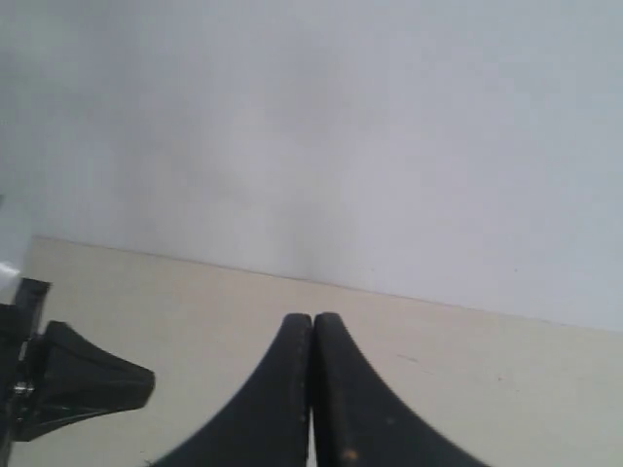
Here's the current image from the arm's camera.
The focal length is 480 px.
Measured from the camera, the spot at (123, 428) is 22 inches away.
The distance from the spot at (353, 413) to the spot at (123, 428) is 23 inches.
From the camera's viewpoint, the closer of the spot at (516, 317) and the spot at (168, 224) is the spot at (516, 317).
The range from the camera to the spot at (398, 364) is 26 inches.
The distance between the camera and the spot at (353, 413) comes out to 3 inches.
